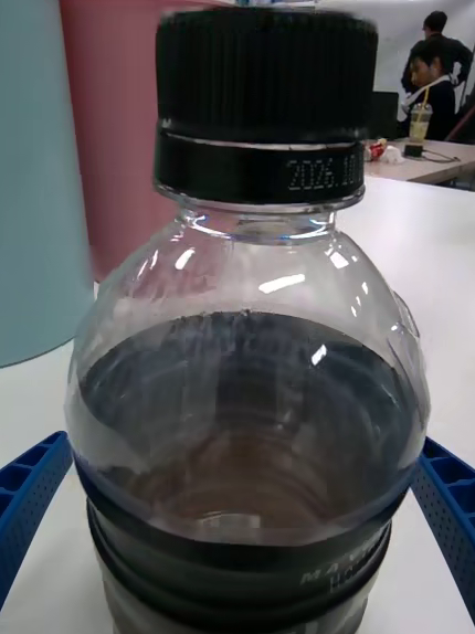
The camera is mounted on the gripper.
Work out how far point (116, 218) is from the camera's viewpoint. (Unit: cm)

It's roughly 35.8 centimetres from the lens.

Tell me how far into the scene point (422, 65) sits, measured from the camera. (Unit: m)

It's 2.607 metres away.

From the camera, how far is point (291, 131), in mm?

The depth is 76 millimetres.

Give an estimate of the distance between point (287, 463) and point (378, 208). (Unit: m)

That's roughly 0.659 metres.

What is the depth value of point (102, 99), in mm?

About 311 millimetres.

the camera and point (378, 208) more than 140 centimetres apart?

no

